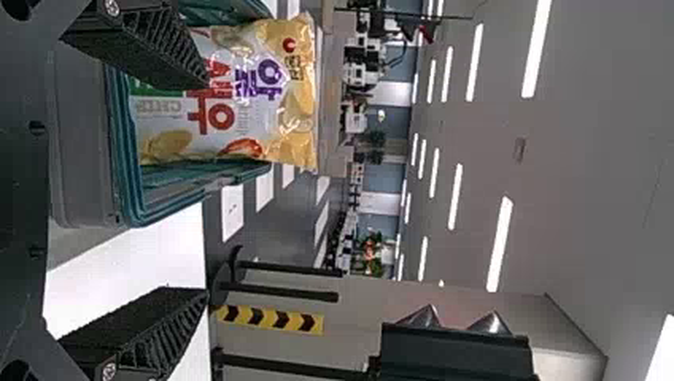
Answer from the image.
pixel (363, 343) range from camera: 8 feet.
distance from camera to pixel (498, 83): 16 feet.
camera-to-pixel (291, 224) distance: 16 feet.
